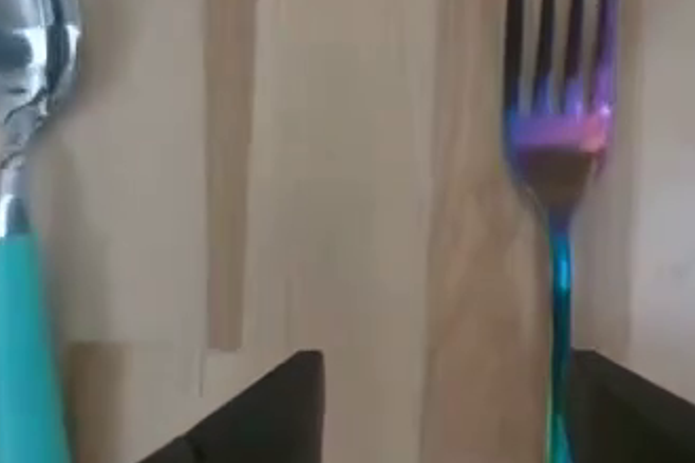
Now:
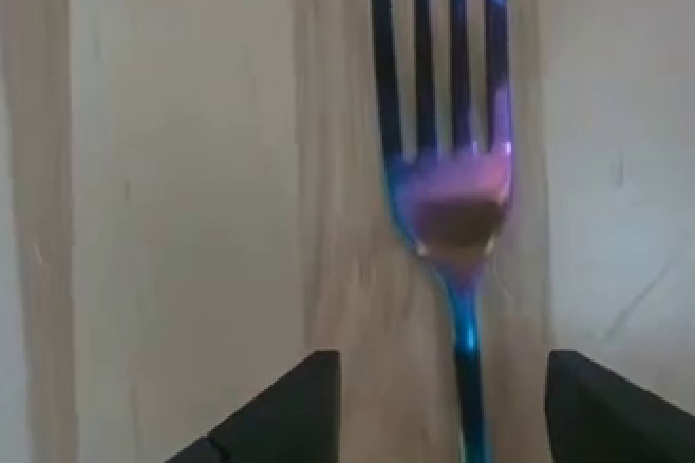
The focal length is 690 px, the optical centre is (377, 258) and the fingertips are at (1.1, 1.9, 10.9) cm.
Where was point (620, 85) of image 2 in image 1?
out of view
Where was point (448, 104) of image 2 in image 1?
[561, 72]
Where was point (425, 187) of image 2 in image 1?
[535, 137]
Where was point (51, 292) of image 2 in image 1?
[231, 200]
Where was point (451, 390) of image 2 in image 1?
[544, 308]
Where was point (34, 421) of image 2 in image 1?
[211, 301]
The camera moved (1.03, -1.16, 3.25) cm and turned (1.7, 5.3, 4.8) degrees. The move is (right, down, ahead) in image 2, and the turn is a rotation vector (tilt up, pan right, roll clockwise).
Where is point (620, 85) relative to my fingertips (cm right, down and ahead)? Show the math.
In image 1: out of view, so can't triangulate
Depth by eye ≈ 12.7 cm
Right of the camera = (x - centre x) × depth / focal length = (620 - 377) × 12.7 / 690 = 4.5 cm
Down from the camera = (y - centre y) × depth / focal length = (85 - 258) × 12.7 / 690 = -3.2 cm
Offset = (right, down, depth) - fingertips = (4.5, -3.2, 12.7) - (1.1, 1.9, 10.9) = (3.4, -5.1, 1.8) cm
Between the fingers? no
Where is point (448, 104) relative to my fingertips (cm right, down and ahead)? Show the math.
In image 1: (561, 72)
Lens distortion: small
Without the rotation = (561, 72) rotated by (-1.7, -5.3, -4.8) degrees = (478, 85)
Disparity in x = 478 - 448 = 30 px
Pixels from centre = 478 - 377 = 101 px
Depth = (focal length × move right - pixels from centre × move ahead) / disparity = (690 × 1.03 - 101 × 3.25) / 30 = (710.7 - 328.25) / 30 = 382.45 / 30 = 12.7 cm
Right of the camera = (x - centre x) × depth / focal length = (448 - 377) × 12.7 / 690 = 1.3 cm
Down from the camera = (y - centre y) × depth / focal length = (104 - 258) × 12.7 / 690 = -2.8 cm
Offset = (right, down, depth) - fingertips = (1.3, -2.8, 12.7) - (1.1, 1.9, 10.9) = (0.2, -4.7, 1.8) cm
Between the fingers? no
